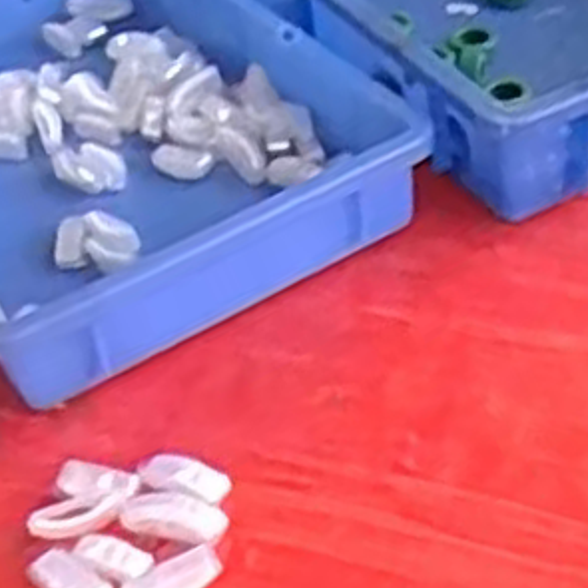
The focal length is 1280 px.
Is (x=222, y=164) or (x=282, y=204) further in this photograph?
(x=222, y=164)

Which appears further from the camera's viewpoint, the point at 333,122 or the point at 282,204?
the point at 333,122

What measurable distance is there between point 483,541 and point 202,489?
119mm

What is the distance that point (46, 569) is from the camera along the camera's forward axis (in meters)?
0.526

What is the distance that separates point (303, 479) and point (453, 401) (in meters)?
0.077

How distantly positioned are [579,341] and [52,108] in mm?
347

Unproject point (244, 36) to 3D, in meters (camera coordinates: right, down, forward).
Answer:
(-0.030, -0.155, 0.766)

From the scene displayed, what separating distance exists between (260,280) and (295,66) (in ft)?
0.506

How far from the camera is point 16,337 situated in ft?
1.823

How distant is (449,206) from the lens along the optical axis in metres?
0.683

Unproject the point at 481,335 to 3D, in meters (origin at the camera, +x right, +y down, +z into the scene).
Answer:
(0.089, 0.020, 0.607)

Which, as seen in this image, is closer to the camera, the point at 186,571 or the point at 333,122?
the point at 186,571

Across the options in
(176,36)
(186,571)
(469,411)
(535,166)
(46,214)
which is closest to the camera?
(186,571)

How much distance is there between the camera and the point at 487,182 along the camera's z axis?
2.237 feet

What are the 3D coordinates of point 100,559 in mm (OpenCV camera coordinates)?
(-77, 106, 527)

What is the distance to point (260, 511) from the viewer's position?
54.5cm

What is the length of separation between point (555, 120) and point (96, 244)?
244mm

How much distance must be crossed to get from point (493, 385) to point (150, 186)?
0.800ft

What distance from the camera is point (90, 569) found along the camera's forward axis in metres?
0.520

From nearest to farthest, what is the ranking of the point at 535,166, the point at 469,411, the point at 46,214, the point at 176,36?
1. the point at 469,411
2. the point at 535,166
3. the point at 46,214
4. the point at 176,36

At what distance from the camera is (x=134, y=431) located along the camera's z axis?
23.13 inches

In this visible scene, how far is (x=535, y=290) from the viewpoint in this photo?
62.9 centimetres

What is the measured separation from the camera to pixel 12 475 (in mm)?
574
